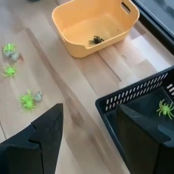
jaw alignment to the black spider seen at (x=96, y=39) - Right: 3 centimeters / up: 3 centimeters.
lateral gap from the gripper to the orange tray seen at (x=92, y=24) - Right: 2 centimeters.
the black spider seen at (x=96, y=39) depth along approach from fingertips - 25 centimeters.
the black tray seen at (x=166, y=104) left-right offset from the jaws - Right: 15 centimeters.
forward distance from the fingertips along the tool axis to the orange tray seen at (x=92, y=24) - 28 centimeters.
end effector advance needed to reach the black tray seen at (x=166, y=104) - 15 centimeters.
